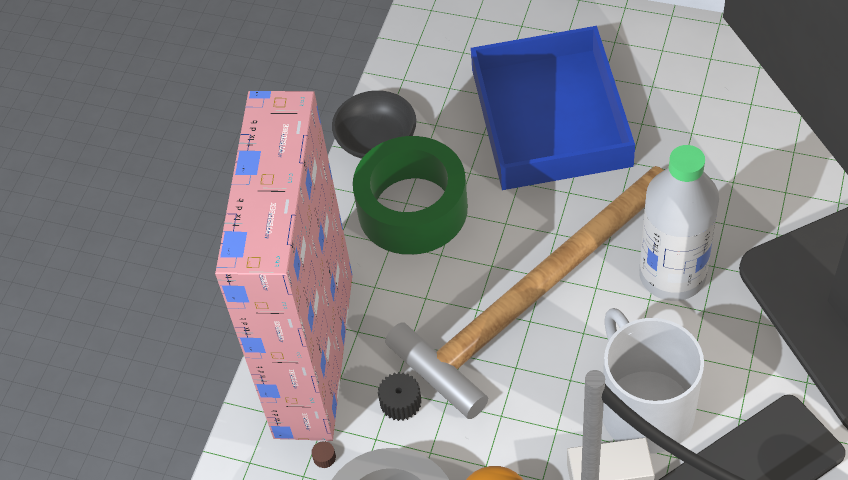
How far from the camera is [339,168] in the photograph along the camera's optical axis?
4.845 ft

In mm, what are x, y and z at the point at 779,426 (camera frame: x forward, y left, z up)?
(1269, -313, -164)

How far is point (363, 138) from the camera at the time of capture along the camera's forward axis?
149.2 cm

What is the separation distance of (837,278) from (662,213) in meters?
0.178

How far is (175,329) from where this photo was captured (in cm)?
230.4

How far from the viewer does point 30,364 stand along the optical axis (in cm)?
228.6

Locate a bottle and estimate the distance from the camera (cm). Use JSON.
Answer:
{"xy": [678, 227], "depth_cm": 126.0}

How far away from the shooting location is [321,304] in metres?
1.227

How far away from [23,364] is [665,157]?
4.080ft

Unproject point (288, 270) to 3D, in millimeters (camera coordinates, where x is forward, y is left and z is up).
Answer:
(1079, 102, -23)

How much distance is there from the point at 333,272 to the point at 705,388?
0.352 meters

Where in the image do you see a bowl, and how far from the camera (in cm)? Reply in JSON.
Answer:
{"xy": [372, 121], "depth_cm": 150.4}

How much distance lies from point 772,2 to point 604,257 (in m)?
0.290

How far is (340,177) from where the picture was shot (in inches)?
57.88

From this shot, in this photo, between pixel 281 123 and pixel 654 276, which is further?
pixel 654 276

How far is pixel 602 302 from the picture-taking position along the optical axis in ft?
4.474

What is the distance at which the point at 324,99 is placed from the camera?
2.553 metres

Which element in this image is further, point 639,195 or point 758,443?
point 639,195

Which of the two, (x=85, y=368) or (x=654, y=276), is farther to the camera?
(x=85, y=368)
